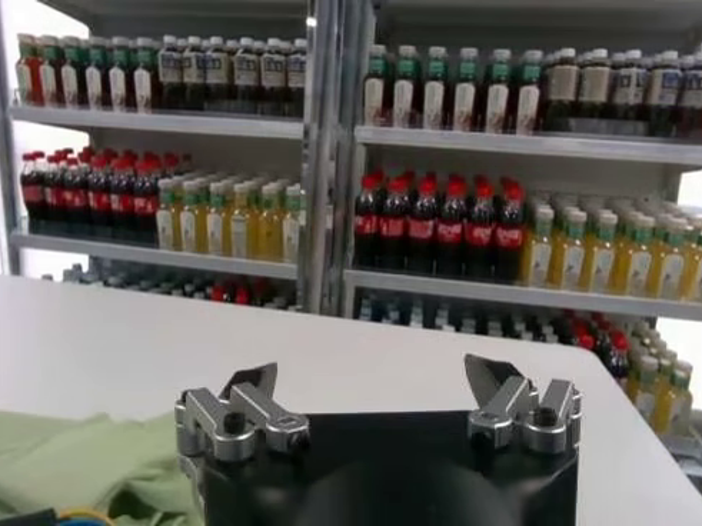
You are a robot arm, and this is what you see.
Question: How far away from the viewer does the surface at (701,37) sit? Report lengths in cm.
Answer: 122.2 centimeters

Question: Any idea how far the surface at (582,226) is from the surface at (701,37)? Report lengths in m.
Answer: 0.666 meters

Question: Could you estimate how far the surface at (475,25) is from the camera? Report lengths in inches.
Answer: 50.5 inches

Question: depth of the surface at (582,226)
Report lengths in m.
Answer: 1.081 meters

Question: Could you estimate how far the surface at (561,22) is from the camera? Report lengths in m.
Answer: 1.211 meters

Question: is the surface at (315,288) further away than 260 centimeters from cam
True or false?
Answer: False

